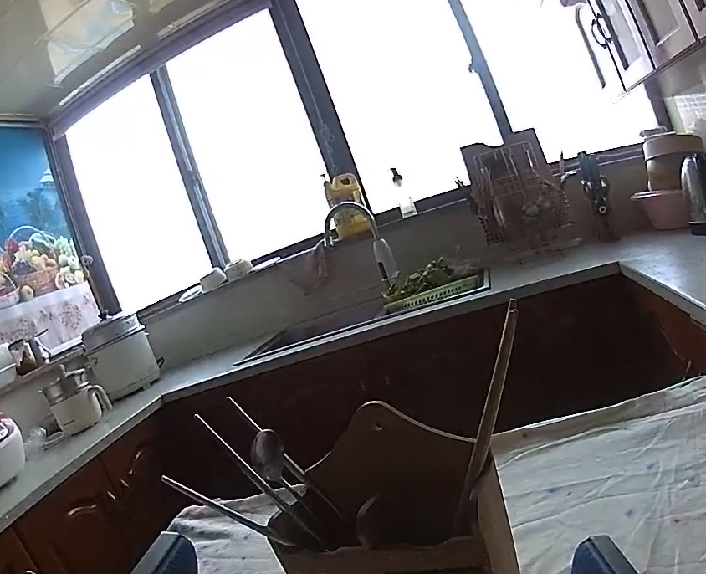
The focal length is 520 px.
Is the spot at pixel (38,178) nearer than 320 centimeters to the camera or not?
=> yes
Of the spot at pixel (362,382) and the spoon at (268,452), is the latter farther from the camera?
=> no
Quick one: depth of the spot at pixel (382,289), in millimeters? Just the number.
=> 1897
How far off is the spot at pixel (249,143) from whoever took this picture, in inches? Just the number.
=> 86.5
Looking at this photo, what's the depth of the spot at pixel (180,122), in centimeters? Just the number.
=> 224.6
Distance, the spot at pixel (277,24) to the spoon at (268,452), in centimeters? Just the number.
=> 216.4
